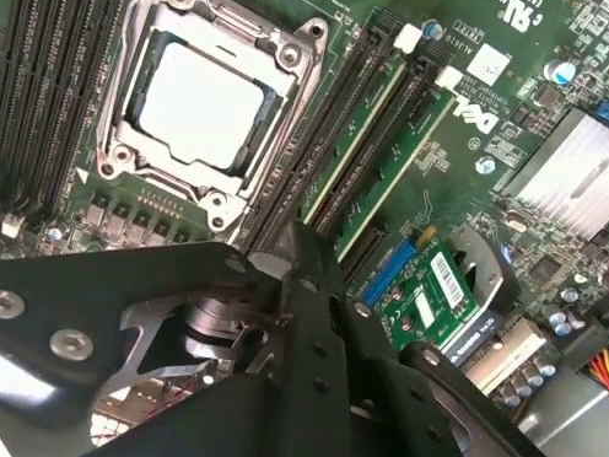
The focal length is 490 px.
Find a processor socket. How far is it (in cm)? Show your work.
Position in the image: (213, 85)
Edges: (108, 84), (289, 133)
Size in pixels = √((289 − 108)² + (133 − 84)²) = 188 px
Actual size ≈ 7.9 cm
Distance = focal length × actual size ÷ size in pixels = 490 × 7.9 ÷ 188 = 20.6 cm
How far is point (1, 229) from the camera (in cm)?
24.3
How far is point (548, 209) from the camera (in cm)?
21.1
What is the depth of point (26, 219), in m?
0.227
